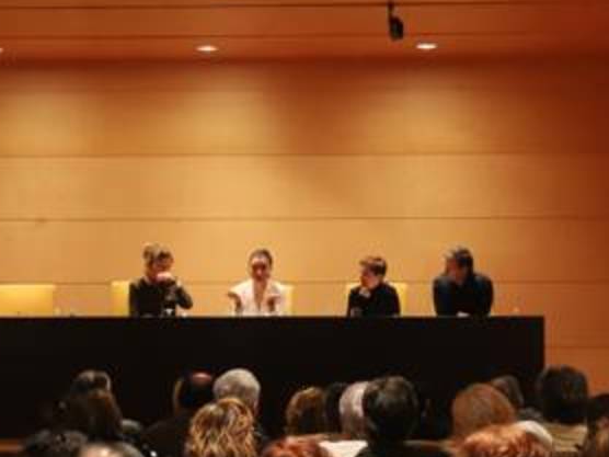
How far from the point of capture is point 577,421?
665cm

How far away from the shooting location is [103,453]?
114 inches

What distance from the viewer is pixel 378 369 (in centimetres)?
1027

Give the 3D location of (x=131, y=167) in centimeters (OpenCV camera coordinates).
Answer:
(-148, -53, 1377)

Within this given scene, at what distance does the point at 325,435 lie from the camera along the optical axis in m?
6.62

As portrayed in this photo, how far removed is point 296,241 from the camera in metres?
13.7

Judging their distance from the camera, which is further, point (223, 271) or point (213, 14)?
point (223, 271)

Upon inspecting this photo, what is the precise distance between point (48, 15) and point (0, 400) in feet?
8.77

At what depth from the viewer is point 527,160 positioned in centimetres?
1373

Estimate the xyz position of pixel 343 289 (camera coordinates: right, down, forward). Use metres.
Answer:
(0.33, 0.53, 13.79)

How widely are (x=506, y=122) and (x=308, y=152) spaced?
171 cm

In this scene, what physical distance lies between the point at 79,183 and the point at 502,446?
405 inches

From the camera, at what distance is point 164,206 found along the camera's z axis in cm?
1375

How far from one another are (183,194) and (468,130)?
98.4 inches

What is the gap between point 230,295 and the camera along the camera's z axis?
11287mm

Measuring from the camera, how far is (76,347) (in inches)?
402

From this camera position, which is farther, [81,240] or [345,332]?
[81,240]

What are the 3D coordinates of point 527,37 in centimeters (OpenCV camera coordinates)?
(171, -146, 1234)

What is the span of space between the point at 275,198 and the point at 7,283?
2.43 meters

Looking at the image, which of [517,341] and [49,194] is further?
[49,194]

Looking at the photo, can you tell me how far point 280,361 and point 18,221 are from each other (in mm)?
4303
